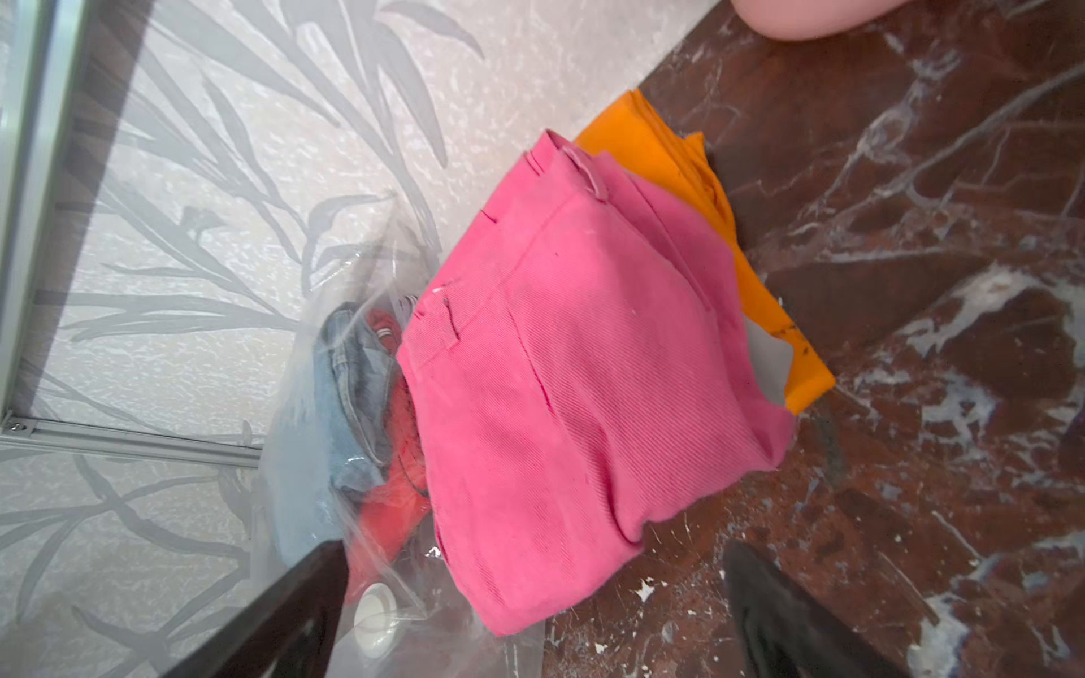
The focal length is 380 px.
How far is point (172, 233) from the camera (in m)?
0.445
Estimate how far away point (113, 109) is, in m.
0.350
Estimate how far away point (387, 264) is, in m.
0.542
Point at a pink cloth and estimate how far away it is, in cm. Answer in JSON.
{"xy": [593, 408], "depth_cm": 17.8}
